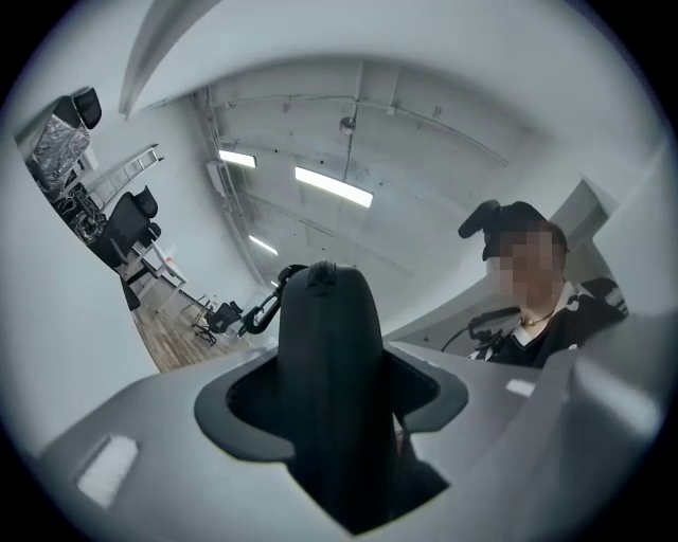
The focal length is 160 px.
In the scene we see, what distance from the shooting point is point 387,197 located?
7.254 ft

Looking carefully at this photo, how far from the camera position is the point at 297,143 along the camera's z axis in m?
2.17

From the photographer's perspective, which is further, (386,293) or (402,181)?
(386,293)

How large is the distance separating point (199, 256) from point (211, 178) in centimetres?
240.0

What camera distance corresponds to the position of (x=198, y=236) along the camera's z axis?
12.608ft

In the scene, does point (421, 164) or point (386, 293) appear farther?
point (386, 293)

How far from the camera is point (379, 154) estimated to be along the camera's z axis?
177.5 centimetres

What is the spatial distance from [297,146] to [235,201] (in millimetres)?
2960

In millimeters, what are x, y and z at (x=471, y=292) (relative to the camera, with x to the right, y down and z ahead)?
(1251, 233, 1188)

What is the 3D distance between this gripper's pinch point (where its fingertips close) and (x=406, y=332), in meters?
2.64

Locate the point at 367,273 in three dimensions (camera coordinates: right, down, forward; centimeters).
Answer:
(77.9, 15.4, 383.8)

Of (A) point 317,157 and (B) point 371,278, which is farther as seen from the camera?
(B) point 371,278

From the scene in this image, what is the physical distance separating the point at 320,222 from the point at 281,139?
1.82 m

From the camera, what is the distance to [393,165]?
71.18 inches

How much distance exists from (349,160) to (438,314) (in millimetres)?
2364

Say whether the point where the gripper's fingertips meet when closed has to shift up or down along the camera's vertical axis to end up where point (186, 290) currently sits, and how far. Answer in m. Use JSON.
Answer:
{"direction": "down", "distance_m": 0.705}

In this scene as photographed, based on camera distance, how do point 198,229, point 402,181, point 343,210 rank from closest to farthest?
point 402,181 → point 343,210 → point 198,229

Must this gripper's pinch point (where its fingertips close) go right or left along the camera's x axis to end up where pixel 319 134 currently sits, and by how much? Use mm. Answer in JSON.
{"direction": "left", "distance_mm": 235}

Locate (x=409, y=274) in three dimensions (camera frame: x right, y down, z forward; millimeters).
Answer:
(1520, 151, 3086)

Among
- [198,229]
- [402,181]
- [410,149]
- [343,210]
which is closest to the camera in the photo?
[410,149]

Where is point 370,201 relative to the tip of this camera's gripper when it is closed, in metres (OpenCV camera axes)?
(0.417, -0.851, 1.716)

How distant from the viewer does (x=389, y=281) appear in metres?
3.57

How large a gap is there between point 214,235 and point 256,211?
163.7cm

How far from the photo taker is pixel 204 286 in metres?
4.65

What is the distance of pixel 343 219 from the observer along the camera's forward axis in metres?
3.01

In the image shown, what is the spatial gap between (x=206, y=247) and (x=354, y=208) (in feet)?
15.35

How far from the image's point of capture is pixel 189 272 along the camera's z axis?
394.5 cm
